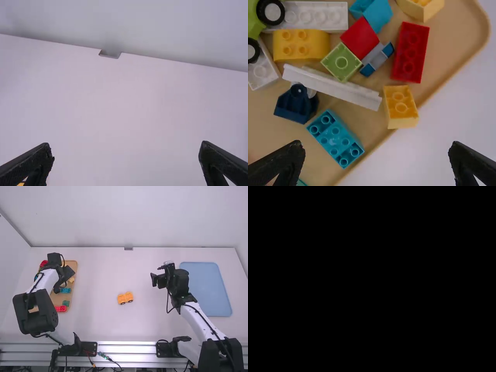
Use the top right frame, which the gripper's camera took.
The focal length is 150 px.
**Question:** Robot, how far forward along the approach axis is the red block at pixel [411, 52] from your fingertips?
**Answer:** 10.3 cm

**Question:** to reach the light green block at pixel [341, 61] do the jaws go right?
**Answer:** no

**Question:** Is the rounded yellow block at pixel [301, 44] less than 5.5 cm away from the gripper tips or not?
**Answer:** no

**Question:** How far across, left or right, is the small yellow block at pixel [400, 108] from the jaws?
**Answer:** right: 2.7 cm

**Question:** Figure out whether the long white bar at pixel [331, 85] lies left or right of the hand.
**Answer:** left

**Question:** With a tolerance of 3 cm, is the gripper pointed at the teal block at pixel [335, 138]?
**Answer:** no

